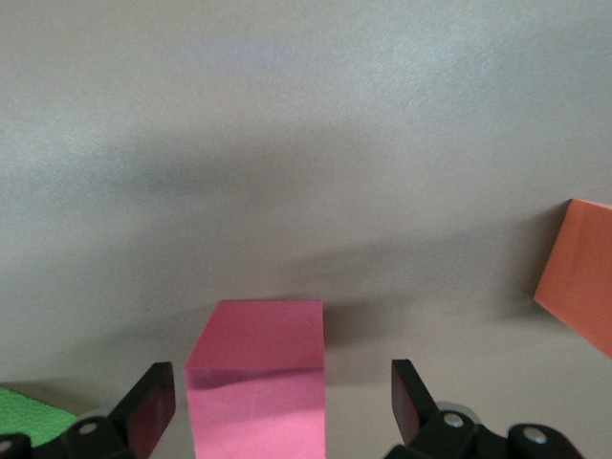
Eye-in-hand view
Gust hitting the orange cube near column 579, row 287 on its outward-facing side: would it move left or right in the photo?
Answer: left
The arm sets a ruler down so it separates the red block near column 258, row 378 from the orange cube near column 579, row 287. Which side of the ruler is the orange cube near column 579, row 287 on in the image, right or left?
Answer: right
